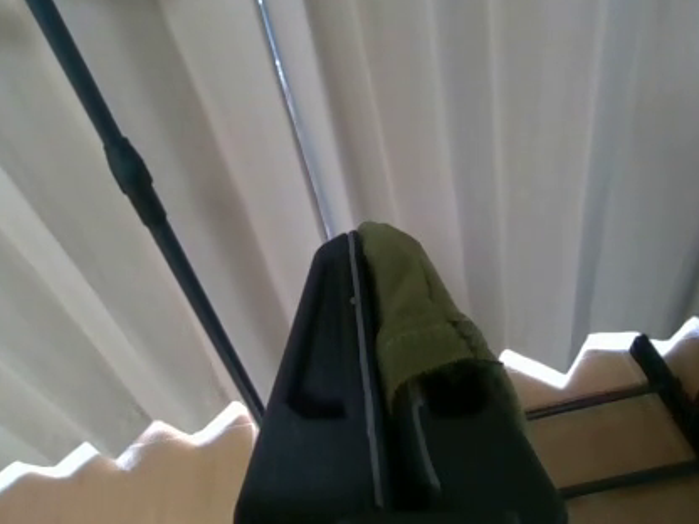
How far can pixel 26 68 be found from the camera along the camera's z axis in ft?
2.129

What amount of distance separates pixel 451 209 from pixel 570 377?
1.870 ft

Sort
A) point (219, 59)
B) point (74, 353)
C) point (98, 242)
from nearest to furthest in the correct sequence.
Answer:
point (219, 59), point (98, 242), point (74, 353)

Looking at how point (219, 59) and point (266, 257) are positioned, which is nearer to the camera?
point (219, 59)

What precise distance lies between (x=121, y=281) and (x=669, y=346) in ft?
3.664

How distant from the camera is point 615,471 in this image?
1045 millimetres

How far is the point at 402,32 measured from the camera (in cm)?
67.3

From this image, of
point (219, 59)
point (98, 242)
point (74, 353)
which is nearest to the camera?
point (219, 59)

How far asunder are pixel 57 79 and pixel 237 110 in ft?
0.737

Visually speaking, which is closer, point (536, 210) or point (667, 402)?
point (536, 210)

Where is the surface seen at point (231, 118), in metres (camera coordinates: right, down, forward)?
(-0.157, -0.192, 0.725)

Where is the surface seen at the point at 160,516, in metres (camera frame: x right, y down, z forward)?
(-0.409, 0.552, 1.153)

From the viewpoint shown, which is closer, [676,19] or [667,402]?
[676,19]

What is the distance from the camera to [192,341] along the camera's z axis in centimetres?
105.8

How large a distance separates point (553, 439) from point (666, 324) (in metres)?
0.345

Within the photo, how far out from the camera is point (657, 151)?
85.2 cm

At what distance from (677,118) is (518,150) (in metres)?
0.233

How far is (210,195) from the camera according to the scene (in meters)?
0.814

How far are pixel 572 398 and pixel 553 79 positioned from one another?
0.710 m

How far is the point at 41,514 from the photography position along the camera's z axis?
1.204 metres

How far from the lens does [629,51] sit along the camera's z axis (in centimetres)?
71.6

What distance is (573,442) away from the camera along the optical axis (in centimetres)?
109.9

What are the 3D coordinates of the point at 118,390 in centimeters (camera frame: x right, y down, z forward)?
(-47.3, 26.3, 109.4)
